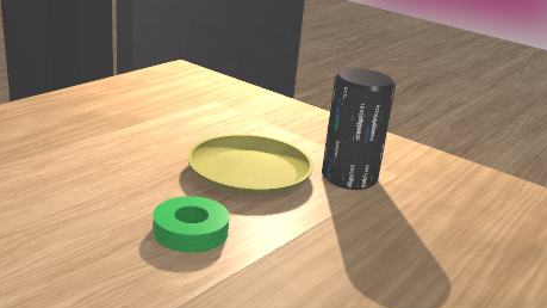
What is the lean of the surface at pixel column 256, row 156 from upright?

89 degrees

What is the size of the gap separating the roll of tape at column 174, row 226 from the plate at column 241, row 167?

37mm

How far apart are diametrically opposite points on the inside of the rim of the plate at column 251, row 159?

133mm

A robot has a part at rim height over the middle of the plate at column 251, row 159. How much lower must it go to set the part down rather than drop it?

13mm

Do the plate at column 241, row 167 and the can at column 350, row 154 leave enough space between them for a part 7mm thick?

yep

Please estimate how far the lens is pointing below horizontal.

25 degrees

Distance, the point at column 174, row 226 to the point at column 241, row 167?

170mm

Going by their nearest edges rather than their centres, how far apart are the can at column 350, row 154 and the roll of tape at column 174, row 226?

152mm

